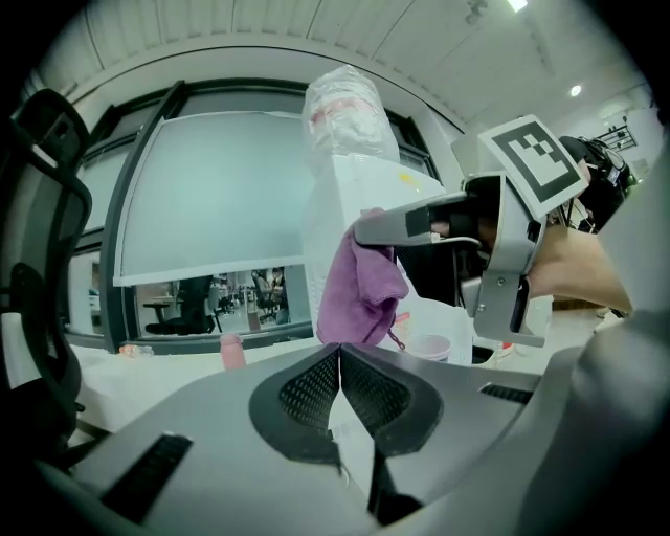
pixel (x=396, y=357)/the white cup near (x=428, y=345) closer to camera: Pixel (x=396, y=357)
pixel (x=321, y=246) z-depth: 28 cm
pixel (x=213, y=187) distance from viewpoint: 70 cm
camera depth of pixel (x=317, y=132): 31 cm
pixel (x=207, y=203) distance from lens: 68 cm
